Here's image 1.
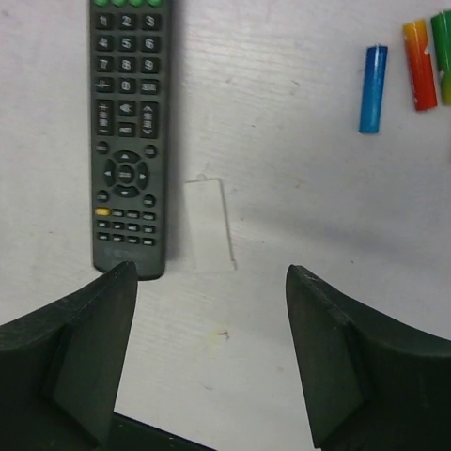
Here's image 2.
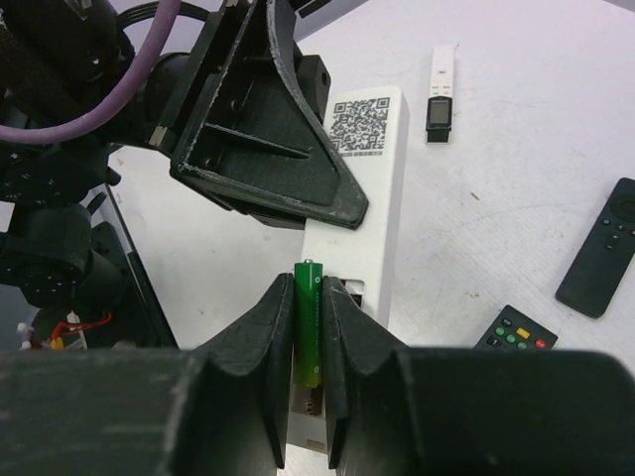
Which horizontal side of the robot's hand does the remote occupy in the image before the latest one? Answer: Left.
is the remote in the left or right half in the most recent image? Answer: Right.
